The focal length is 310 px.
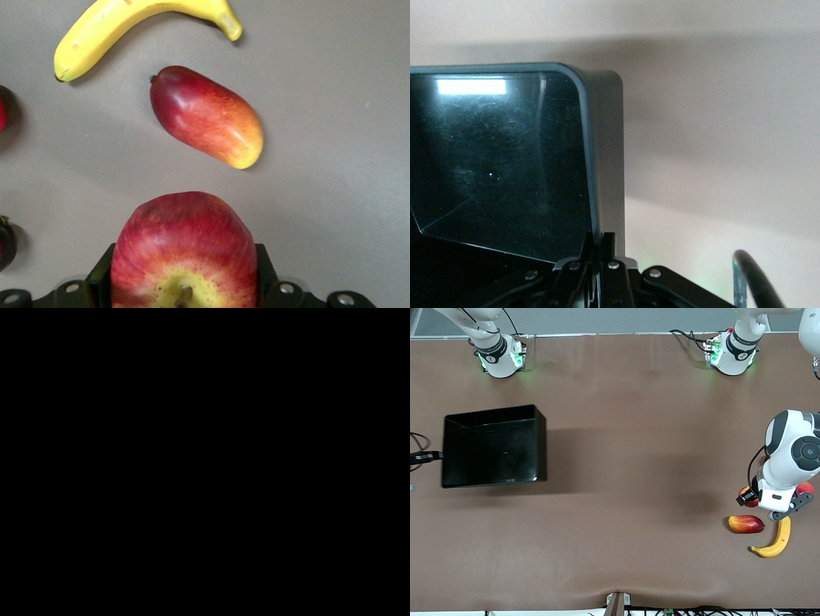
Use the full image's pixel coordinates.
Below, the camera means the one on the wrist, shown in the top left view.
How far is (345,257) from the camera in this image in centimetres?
31.7

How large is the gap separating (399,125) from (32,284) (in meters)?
0.437

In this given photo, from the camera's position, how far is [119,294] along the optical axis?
12.2 cm

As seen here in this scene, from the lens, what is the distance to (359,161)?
0.308m

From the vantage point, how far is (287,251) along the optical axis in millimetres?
322

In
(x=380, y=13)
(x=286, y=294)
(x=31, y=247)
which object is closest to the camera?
(x=286, y=294)

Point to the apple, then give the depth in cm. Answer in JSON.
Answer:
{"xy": [183, 267], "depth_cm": 11.6}

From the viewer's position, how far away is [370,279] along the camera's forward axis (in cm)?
31.7

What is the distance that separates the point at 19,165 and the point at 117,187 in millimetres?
117

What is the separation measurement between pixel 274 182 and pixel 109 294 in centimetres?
22.0

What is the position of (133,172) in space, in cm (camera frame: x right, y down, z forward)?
(-7.8, 2.0, 33.1)

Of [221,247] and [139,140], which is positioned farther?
[139,140]

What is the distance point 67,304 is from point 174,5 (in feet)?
0.875

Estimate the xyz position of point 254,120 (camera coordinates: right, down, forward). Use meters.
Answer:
(0.045, -0.030, 0.276)

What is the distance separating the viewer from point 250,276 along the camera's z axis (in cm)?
12.3

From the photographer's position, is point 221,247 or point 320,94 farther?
point 320,94

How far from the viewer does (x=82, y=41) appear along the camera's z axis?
0.948 feet

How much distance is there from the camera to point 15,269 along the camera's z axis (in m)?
0.353
